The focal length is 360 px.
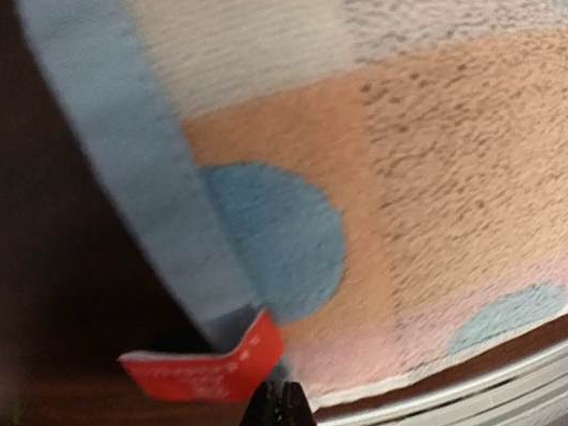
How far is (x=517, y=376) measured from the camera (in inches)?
5.25

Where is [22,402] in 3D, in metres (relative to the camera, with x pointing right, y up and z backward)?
(-0.109, -0.080, -0.110)

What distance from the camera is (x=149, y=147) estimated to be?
0.195 feet

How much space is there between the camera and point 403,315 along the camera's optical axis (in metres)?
0.091

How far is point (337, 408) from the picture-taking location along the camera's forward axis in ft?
0.390

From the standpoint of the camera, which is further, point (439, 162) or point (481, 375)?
point (481, 375)

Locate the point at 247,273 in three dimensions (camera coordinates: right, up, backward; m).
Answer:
(-0.008, -0.013, -0.077)

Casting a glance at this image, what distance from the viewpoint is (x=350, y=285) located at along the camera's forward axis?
8.1 cm

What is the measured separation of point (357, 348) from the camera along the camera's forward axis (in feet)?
0.316

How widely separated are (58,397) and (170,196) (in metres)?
0.104

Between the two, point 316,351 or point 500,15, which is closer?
point 500,15

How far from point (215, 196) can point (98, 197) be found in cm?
2.4

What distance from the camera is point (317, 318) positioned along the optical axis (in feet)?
0.284

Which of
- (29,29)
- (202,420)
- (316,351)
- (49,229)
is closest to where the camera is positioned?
(29,29)

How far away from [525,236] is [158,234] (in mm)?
89

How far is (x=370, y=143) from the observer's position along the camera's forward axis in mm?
62

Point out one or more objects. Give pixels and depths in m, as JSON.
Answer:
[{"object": "red tag", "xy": [206, 365], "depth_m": 0.078}]

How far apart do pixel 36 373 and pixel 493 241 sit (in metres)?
0.147
